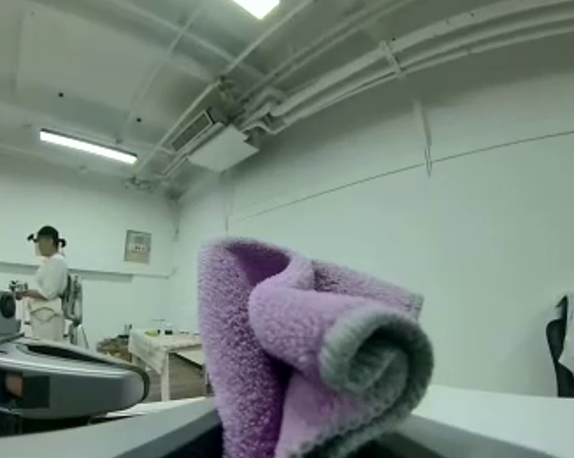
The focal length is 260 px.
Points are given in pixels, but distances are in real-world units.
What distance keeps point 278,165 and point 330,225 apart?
1154mm

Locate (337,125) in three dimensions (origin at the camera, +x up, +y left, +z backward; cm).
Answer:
(105.9, -50.8, -264.3)

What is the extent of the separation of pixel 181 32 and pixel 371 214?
2322mm

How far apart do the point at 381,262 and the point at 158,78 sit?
10.031 feet

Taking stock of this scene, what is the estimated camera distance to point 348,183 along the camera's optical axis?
2404 mm

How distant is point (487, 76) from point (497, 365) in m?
2.09

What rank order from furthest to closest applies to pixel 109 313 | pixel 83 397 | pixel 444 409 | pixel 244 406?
pixel 109 313, pixel 444 409, pixel 83 397, pixel 244 406

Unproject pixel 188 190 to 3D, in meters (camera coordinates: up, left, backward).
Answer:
(0.766, 1.876, -4.982)

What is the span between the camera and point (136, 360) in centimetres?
231.0

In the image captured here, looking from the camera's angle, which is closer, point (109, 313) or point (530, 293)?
point (530, 293)

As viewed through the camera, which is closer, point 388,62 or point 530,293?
point 530,293

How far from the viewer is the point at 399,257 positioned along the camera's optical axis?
1908 mm

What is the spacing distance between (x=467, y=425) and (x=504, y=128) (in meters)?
2.10

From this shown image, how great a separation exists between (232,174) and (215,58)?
1659 millimetres

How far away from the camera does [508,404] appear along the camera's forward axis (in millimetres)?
224

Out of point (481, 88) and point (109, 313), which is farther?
point (109, 313)

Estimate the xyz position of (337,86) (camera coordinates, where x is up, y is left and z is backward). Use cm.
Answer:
(117.4, -40.7, -208.1)

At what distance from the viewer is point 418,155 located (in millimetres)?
1974

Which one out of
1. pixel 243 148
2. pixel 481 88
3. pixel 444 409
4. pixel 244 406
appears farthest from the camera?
pixel 243 148

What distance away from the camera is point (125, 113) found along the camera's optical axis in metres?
3.21

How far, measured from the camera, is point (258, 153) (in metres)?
3.52

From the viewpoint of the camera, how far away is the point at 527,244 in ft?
4.28

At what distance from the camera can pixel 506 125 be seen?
152.5 centimetres
